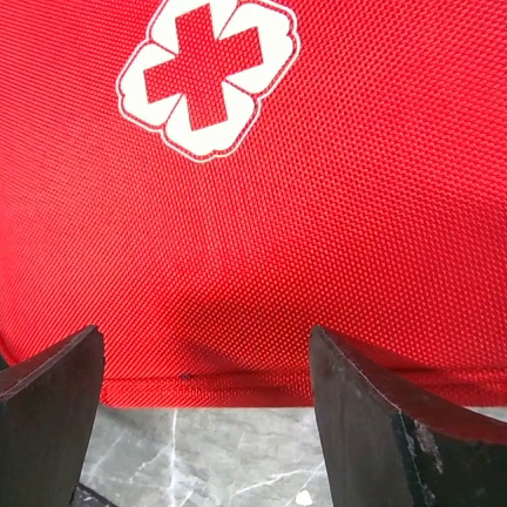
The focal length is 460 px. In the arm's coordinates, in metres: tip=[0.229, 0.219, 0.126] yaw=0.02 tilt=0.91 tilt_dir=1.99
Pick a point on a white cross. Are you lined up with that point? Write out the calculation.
White cross: at (210, 73)
Spot straight below the gripper: (227, 329)
Gap right in the image: about -0.002 m
Gap up in the image: about 0.087 m
Image right, in the arm's axes = (cos(yaw), sin(yaw)) = (cos(0.02), sin(0.02)) = (1.000, 0.020)
Image up, in the arm's axes = (-sin(yaw), cos(yaw)) = (-0.020, 1.000)
Move = gap right * image right + gap up * image up = -0.002 * (1.000, 0.020) + 0.087 * (-0.020, 1.000) = (-0.004, 0.087) m
Goal = tip + move = (0.229, 0.219) + (-0.004, 0.087) = (0.225, 0.306) m
Length of the move = sqrt((-0.004)^2 + 0.087^2) = 0.087 m
Lined up (within 0.02 m)? 0.087 >= 0.02, so no
